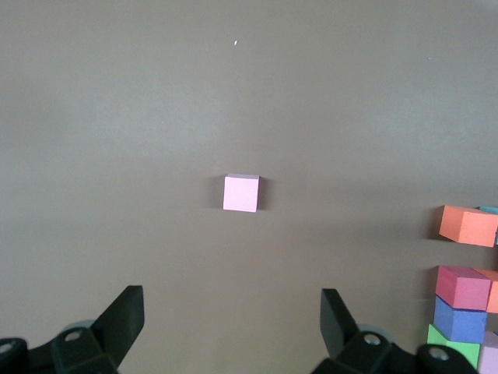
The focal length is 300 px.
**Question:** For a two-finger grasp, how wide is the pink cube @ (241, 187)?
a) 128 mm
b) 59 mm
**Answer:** b)

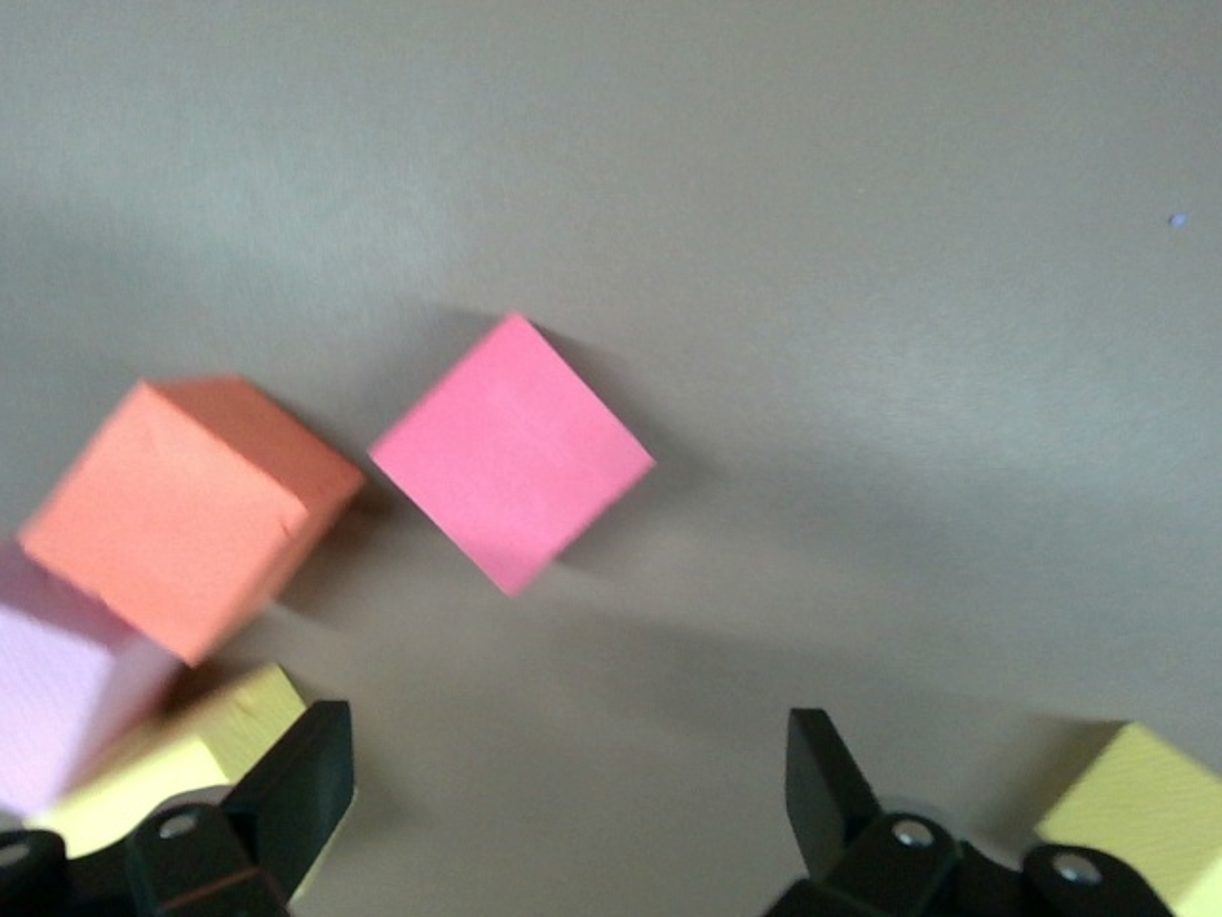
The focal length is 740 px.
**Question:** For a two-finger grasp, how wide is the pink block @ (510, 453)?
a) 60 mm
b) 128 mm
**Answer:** a)

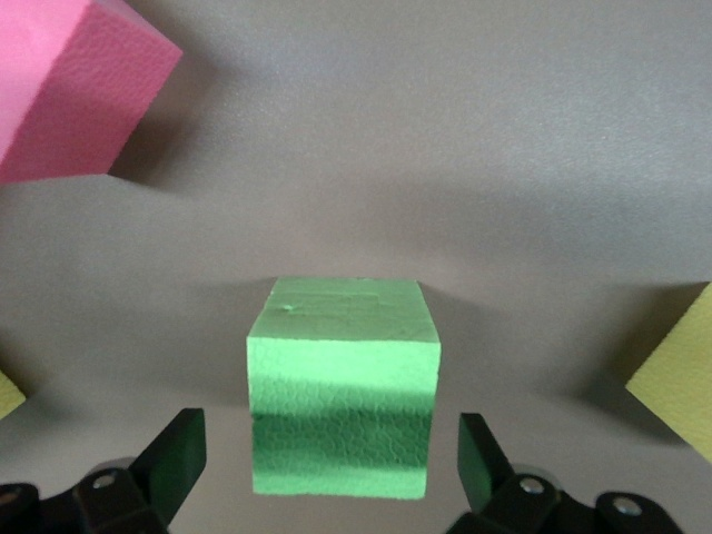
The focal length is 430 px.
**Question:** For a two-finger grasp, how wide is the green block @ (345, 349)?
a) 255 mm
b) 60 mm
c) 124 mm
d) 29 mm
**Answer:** b)

